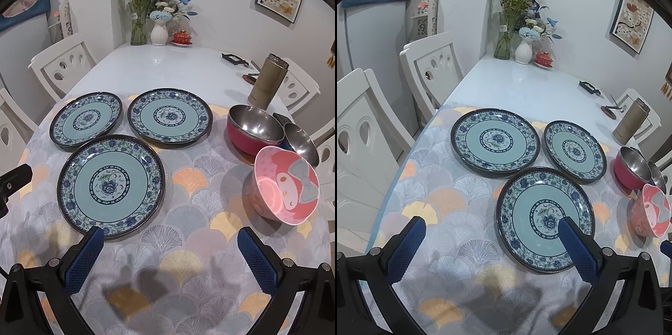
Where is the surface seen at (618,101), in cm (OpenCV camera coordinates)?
(74.0, -42.5, 75.4)

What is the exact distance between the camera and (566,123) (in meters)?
0.38

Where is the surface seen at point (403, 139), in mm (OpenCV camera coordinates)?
(-271, -78, 361)

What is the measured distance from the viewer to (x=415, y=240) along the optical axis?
0.272 ft

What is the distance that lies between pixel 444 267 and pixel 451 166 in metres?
0.16

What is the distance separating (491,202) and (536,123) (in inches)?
9.28

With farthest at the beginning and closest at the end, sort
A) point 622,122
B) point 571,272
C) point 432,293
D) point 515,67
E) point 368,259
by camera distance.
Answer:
1. point 515,67
2. point 622,122
3. point 571,272
4. point 432,293
5. point 368,259

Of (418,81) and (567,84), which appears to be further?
(567,84)

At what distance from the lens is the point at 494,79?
52.5 cm

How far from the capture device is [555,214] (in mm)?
245

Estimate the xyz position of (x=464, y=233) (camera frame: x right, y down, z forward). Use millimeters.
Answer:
(-54, 92, 202)

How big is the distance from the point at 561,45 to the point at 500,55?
37.9 centimetres

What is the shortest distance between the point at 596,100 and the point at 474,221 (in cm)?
80.7

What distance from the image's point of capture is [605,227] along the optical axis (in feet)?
0.82

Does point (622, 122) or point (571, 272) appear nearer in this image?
point (571, 272)

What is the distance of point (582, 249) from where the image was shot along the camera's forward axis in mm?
72

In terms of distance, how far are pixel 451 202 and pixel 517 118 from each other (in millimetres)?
234

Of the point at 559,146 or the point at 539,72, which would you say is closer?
the point at 559,146

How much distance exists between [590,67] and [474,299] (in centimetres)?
116.9

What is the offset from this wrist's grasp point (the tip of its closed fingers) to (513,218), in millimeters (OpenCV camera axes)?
(26, 37, 96)

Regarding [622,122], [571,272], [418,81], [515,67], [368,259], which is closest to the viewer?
[368,259]

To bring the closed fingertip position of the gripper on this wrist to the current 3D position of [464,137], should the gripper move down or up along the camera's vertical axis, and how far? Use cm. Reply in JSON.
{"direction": "up", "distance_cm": 9.7}

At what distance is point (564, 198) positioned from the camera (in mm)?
266

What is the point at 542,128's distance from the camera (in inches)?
14.67

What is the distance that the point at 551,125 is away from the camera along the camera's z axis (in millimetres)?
363

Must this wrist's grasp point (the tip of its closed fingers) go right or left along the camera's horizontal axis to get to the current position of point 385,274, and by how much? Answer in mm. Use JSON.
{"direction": "left", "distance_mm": 44}

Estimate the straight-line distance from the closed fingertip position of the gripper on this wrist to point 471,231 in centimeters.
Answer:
9.9
